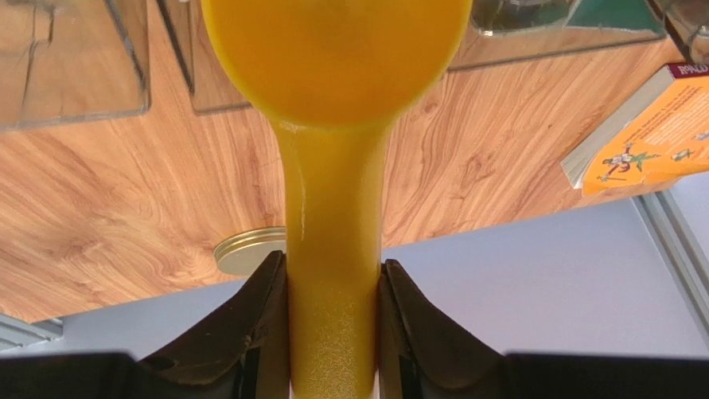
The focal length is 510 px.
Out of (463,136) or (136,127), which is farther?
(463,136)

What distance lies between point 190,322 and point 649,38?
509mm

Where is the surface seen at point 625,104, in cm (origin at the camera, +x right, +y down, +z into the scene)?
(19.3, -6.7, 36.8)

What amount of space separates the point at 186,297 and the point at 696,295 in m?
0.590

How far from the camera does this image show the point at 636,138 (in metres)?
0.393

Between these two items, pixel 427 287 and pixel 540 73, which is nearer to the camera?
pixel 540 73

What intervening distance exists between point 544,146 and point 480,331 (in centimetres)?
27.8

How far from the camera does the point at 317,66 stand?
10.0 centimetres

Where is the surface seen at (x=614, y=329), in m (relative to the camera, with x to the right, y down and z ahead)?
(0.304, 0.152, 0.608)

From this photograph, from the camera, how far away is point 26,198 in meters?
0.297

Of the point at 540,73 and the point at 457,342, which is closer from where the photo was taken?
the point at 457,342

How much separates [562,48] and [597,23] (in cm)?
3.4

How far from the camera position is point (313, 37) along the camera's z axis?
9.8cm

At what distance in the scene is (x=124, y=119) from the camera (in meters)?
0.253

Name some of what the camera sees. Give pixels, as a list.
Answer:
- translucent yellow plastic scoop [338, 17]

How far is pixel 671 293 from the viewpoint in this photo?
62.2cm

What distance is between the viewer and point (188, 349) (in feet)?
0.241

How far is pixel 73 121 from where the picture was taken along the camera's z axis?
0.803 ft
